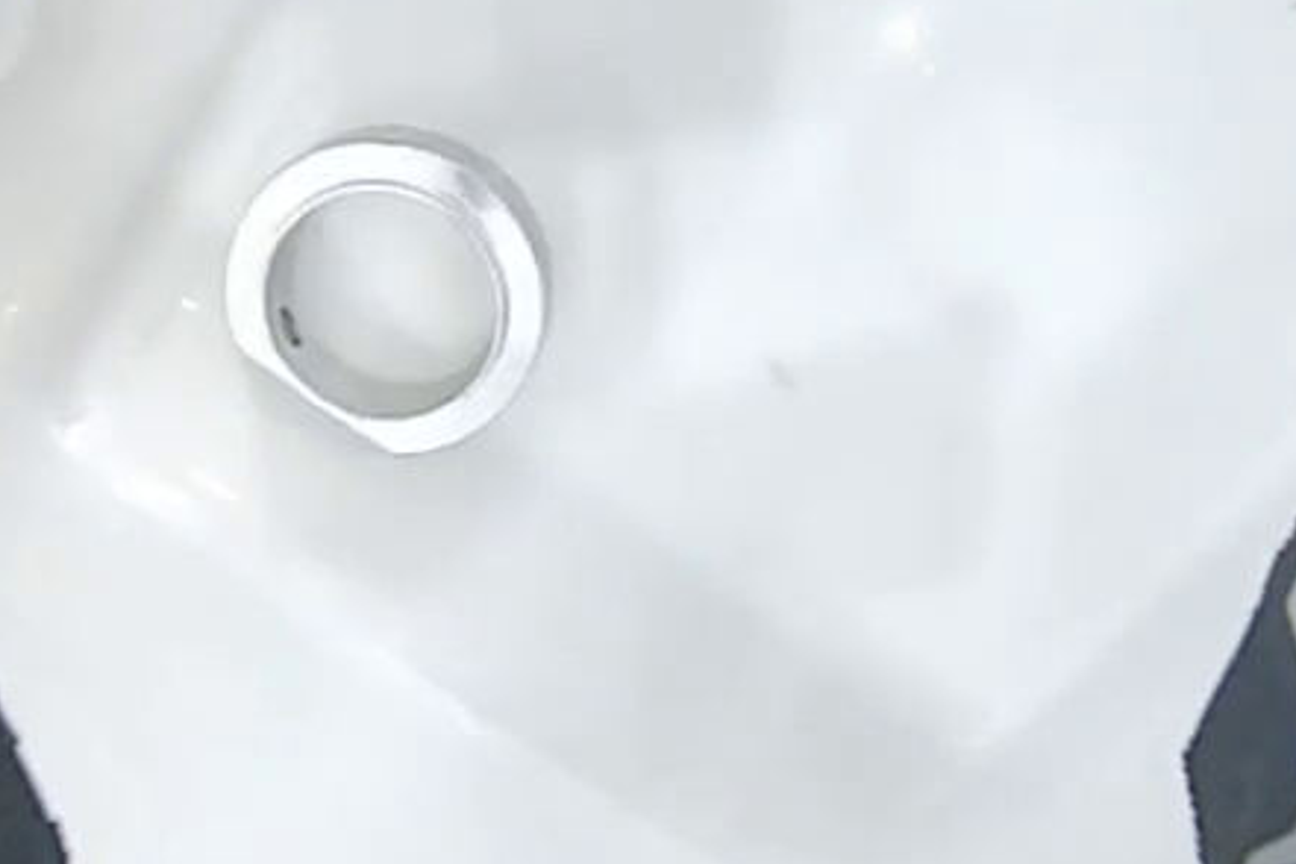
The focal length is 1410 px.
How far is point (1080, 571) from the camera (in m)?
0.24
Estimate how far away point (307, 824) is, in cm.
27.1
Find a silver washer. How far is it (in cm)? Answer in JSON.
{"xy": [386, 166], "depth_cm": 20.9}
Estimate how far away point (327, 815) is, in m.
0.27
